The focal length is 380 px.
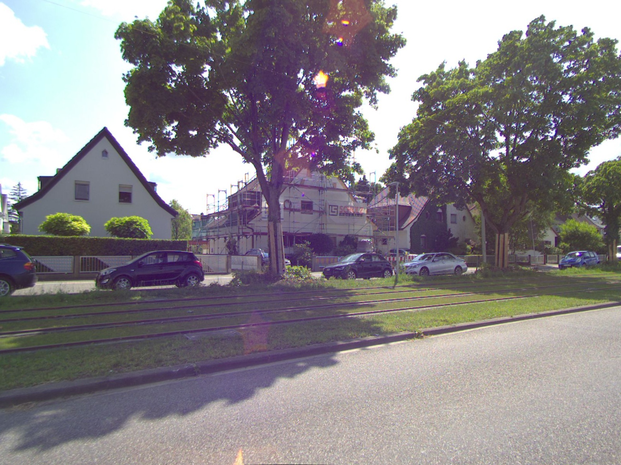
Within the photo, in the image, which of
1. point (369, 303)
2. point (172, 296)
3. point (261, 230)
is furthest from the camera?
point (261, 230)

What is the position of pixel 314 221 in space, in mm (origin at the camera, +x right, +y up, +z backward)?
(320, 901, -34321)

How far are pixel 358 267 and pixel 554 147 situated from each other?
13192 millimetres

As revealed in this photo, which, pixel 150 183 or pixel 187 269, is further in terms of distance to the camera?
pixel 150 183

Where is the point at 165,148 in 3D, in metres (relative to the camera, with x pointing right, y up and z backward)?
(-6.15, 3.39, -15.89)

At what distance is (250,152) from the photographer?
54.2ft

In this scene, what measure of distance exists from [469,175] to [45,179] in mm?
26662

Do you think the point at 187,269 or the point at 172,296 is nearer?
the point at 172,296

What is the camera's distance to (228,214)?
104 ft

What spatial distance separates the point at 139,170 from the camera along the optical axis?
25.9 m

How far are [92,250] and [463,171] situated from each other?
2095 centimetres

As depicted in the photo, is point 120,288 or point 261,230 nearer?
point 120,288

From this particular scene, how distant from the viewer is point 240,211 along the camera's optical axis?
29260 millimetres

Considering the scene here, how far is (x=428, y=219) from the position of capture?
139 ft

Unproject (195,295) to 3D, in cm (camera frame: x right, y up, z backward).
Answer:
(-349, -182, -1138)

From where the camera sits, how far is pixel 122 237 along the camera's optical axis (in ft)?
66.5

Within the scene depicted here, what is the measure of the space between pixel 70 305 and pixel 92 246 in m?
11.5

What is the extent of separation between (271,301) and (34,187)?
20.3 metres

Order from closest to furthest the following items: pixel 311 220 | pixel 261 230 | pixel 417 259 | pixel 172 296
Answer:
pixel 172 296 → pixel 417 259 → pixel 261 230 → pixel 311 220

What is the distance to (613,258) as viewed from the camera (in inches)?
1375

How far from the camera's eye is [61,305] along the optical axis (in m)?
9.19

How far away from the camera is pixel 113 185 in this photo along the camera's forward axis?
2522 cm

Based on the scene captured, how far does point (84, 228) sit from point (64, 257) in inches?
95.1
